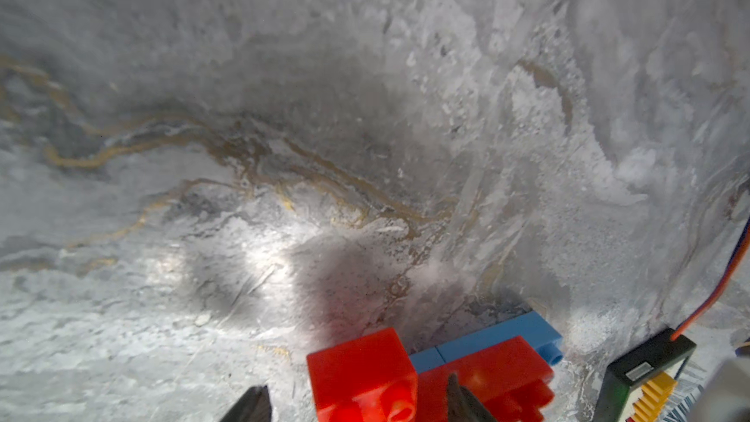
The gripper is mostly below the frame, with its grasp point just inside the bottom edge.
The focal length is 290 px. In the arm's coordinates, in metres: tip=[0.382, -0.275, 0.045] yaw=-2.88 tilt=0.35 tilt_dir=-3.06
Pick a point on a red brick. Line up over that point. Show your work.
Red brick: at (363, 399)
Where the gripper would land: (359, 404)
Gap right in the image ≈ 0.001 m
Gap up in the image ≈ 0.002 m
Image right, in the arm's axes = (cos(yaw), sin(yaw)) = (cos(-2.88), sin(-2.88)) = (-0.966, -0.259)
Image up, in the arm's axes = (-sin(yaw), cos(yaw)) = (0.259, -0.966)
Move = gap right × image right + gap up × image up = 0.001 × (-0.966, -0.259) + 0.002 × (0.259, -0.966) = (0.000, -0.002) m
New position = tip + move = (0.382, -0.275) + (0.000, -0.002) = (0.382, -0.277) m
Distance to move = √(0.000² + (-0.002)²) = 0.002 m
Lined up before the move (within 0.02 m)? 0.002 < 0.02, so yes
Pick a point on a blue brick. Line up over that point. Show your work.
Blue brick: at (511, 329)
Where the gripper would land: (359, 404)
Gap right in the image ≈ 0.092 m
Gap up in the image ≈ -0.021 m, after correcting for the viewing angle (in raw pixels, the point is above the landing spot)
Image right, in the arm's axes = (cos(yaw), sin(yaw)) = (cos(-2.88), sin(-2.88)) = (-0.966, -0.259)
Image up, in the arm's axes = (-sin(yaw), cos(yaw)) = (0.259, -0.966)
Move = gap right × image right + gap up × image up = 0.092 × (-0.966, -0.259) + (-0.021) × (0.259, -0.966) = (-0.094, -0.004) m
New position = tip + move = (0.382, -0.275) + (-0.094, -0.004) = (0.288, -0.279) m
Distance to move = √((-0.094)² + (-0.004)²) = 0.094 m
Lined up before the move (within 0.02 m)? 0.094 ≥ 0.02, so no
